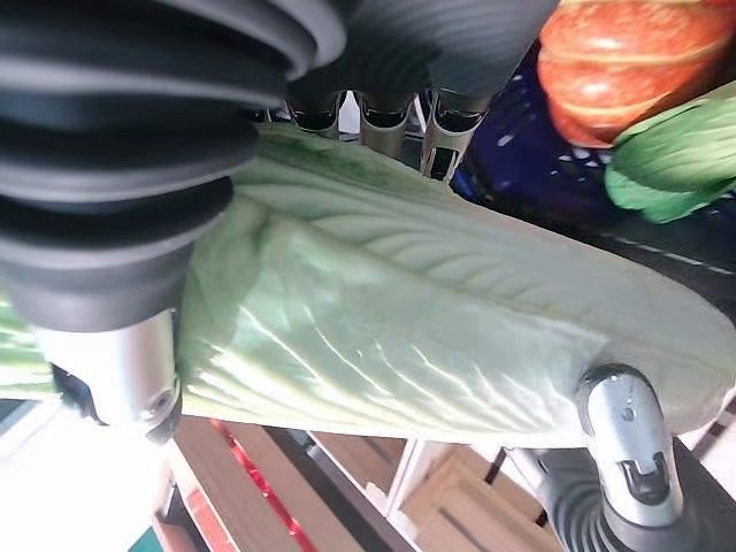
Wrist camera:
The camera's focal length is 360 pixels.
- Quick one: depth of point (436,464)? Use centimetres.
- 55.2cm
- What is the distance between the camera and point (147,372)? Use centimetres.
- 7.3cm
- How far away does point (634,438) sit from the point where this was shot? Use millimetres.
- 113mm
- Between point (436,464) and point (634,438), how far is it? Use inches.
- 19.3in
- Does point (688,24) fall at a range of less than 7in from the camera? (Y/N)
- N
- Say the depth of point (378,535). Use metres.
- 0.522m
